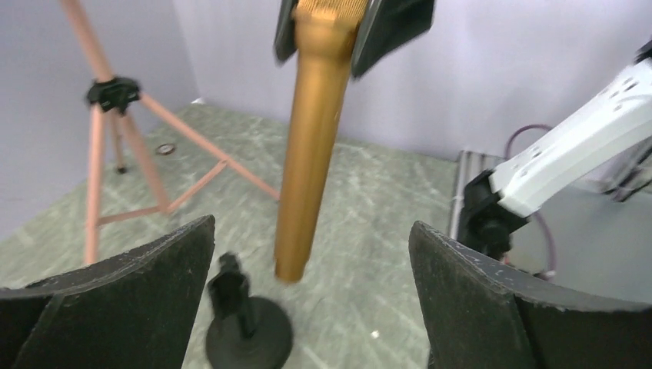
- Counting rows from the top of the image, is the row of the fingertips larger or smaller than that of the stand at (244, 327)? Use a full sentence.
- The row number is smaller for the fingertips.
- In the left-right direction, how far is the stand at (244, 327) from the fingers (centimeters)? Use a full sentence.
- Lining my fingers up with the stand at (244, 327) takes a sideways move of 9.3 cm to the left.
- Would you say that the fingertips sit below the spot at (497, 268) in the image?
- No.
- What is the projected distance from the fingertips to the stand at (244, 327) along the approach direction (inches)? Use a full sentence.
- The fingertips would come level with the stand at (244, 327) after a forward move of 1.5 in.
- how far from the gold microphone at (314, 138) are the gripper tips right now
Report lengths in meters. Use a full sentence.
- The gap from the gripper tips to the gold microphone at (314, 138) is around 0.086 m.
